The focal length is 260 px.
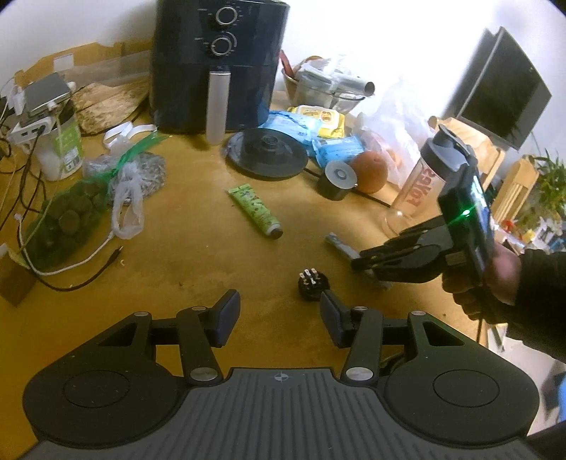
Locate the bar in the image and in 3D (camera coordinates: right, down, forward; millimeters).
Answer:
(338, 244), at (71, 10, 331)

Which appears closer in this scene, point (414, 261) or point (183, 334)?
point (183, 334)

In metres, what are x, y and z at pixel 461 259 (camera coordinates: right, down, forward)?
(0.151, 0.019, 0.185)

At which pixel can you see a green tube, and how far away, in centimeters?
(255,212), 33.6 centimeters

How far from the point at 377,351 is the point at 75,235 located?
13.09 inches

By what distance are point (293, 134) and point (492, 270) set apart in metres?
0.371

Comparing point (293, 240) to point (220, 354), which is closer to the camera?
point (220, 354)

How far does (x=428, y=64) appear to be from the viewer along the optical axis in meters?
0.642

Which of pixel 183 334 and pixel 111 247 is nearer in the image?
pixel 183 334

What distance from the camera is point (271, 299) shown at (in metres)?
0.281

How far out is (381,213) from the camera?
39.1 cm

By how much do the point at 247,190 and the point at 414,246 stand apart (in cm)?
23.0

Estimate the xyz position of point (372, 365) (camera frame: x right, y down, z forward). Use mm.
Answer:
(25, 35, 64)

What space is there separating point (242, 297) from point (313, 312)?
79 millimetres

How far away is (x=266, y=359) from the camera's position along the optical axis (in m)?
0.239

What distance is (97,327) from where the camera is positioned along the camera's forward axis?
22.3 centimetres

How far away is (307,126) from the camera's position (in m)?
0.429

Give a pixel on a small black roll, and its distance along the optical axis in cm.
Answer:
(336, 180), 37.3 cm

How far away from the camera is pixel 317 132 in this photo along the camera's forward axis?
435 mm

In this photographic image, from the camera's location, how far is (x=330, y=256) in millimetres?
328

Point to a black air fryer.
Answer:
[219,64]

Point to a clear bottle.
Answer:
(421, 184)
